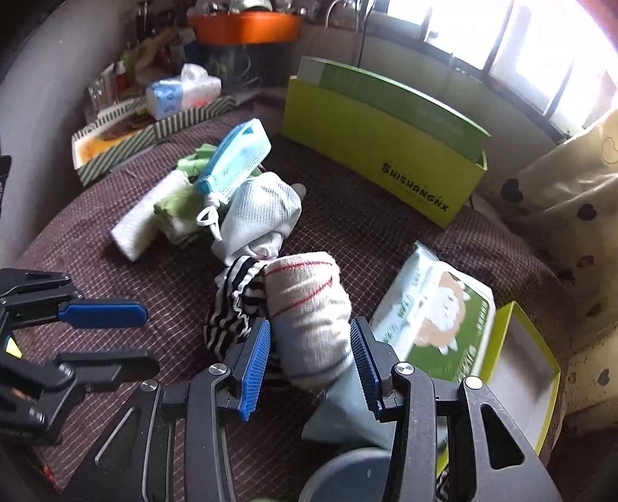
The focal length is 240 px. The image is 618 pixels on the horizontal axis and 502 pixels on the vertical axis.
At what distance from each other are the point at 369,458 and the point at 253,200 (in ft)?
0.609

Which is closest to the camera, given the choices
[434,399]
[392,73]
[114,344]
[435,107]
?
[434,399]

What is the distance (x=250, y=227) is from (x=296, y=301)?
0.250ft

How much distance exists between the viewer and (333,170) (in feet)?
0.942

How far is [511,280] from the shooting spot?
8.15 inches

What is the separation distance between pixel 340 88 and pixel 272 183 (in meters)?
0.159

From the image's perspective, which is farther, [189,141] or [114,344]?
[189,141]

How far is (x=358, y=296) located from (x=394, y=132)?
0.183 metres

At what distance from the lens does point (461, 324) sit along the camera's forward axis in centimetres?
12.3

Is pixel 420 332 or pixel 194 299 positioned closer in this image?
pixel 420 332

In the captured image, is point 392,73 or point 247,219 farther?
point 392,73

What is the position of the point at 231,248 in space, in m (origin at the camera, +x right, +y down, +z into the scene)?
(-0.056, -0.011, 0.168)

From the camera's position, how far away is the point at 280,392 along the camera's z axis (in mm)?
149

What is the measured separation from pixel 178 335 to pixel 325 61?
32.9 cm

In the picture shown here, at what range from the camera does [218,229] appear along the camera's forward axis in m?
0.168

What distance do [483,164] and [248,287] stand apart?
27.0 centimetres

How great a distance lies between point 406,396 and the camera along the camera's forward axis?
0.213 ft

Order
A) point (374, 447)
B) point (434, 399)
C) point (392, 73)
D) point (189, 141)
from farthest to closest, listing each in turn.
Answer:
point (392, 73) → point (189, 141) → point (374, 447) → point (434, 399)

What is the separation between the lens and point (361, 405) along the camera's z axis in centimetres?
10.5

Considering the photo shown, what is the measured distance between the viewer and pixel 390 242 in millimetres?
235

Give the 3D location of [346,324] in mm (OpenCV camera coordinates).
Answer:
(22, 35, 131)

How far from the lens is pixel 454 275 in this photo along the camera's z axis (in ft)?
0.466

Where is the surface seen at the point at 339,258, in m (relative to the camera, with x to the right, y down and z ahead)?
(0.029, -0.004, 0.214)
